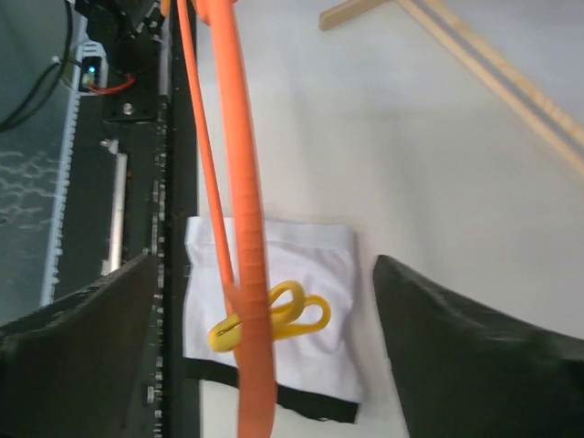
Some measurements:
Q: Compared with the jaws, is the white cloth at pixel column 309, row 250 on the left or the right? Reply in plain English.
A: The side of the gripper that the white cloth at pixel column 309, row 250 is on is the right.
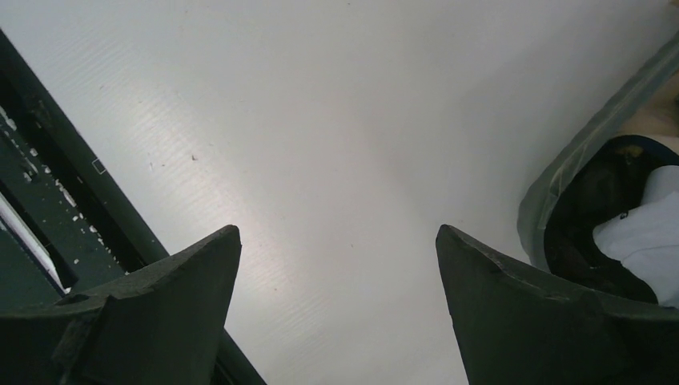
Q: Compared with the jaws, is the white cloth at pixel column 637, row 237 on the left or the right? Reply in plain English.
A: The side of the gripper that the white cloth at pixel column 637, row 237 is on is the right.
